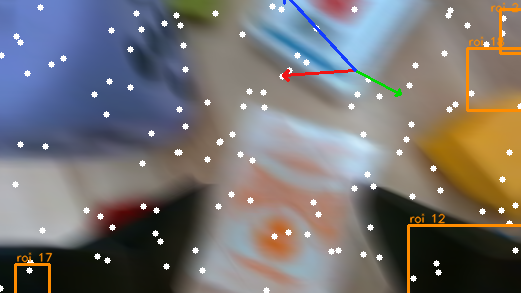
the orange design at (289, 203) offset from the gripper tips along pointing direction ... 15 millimetres.
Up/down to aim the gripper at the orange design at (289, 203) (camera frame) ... Down.
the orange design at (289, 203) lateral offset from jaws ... 3 millimetres right.
